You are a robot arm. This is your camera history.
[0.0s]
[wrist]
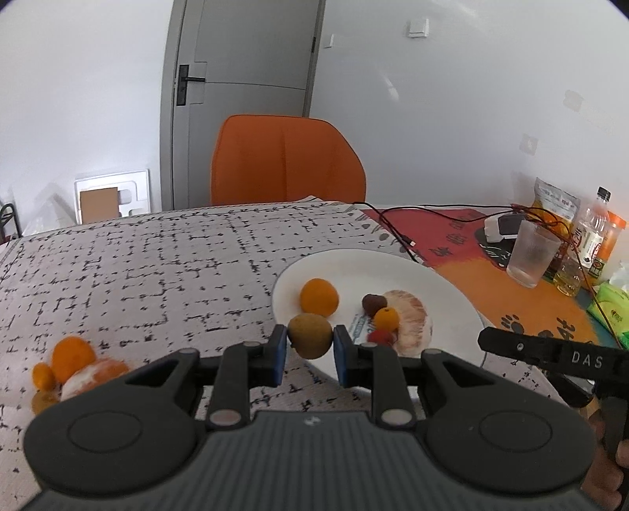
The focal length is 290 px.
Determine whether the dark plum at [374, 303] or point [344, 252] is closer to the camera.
dark plum at [374, 303]

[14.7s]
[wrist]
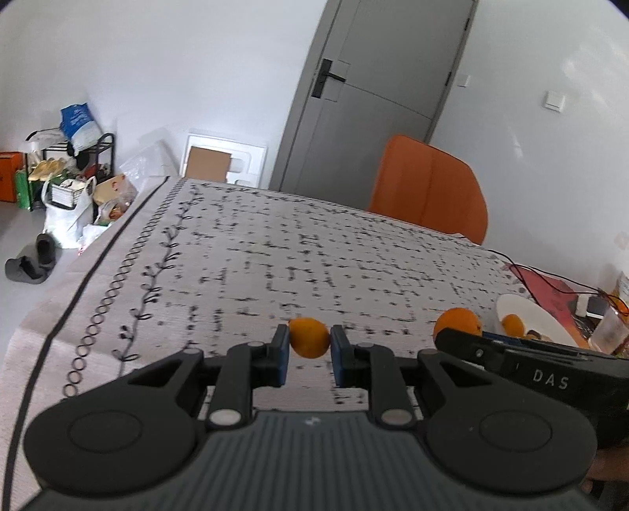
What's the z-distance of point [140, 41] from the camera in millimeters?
1043

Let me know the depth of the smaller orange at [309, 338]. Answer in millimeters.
140

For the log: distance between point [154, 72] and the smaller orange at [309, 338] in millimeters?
1730

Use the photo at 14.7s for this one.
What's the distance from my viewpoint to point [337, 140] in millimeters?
1585

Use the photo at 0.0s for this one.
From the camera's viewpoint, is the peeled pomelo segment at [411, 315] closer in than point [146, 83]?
yes

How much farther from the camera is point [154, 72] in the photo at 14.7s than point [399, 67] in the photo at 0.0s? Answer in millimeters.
223

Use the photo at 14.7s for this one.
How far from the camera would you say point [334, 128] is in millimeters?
1545

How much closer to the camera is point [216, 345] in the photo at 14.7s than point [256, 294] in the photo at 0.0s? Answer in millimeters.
104

